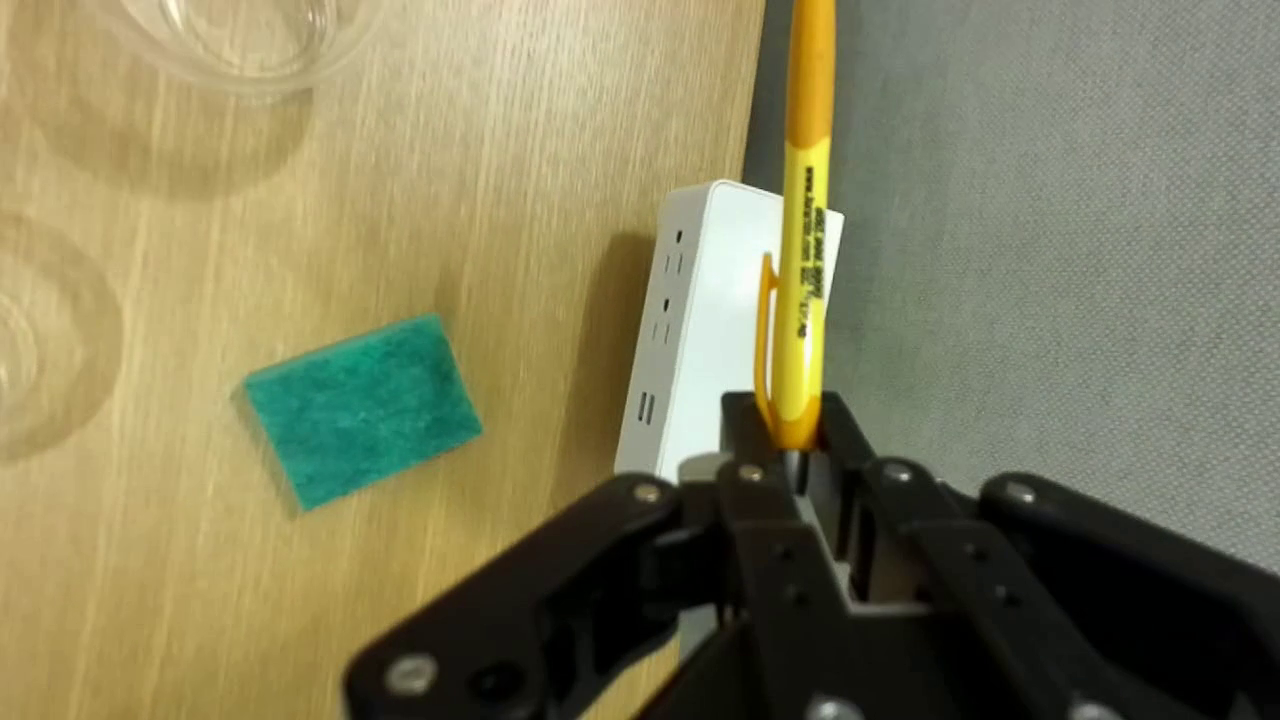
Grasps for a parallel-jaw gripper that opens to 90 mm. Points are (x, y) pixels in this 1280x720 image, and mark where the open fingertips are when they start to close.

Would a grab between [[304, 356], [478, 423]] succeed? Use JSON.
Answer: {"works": false, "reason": "finger_hits_object"}

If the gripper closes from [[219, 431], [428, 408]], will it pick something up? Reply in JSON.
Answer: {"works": false, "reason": "finger_hits_object"}

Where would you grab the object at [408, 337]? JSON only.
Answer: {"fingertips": [[331, 317], [403, 484]]}

